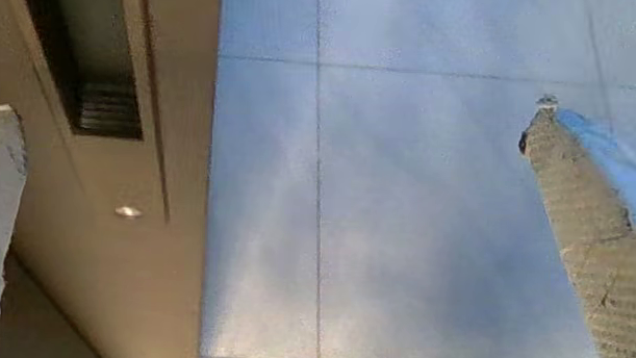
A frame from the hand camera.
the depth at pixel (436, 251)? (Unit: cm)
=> around 130.6 centimetres
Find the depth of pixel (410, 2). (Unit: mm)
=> around 1504 millimetres
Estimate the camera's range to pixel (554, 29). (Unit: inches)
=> around 61.0 inches
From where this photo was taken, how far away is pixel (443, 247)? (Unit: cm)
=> around 131.2 centimetres
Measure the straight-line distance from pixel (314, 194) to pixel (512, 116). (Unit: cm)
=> around 45.0 centimetres
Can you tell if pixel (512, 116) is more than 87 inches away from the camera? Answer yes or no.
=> no
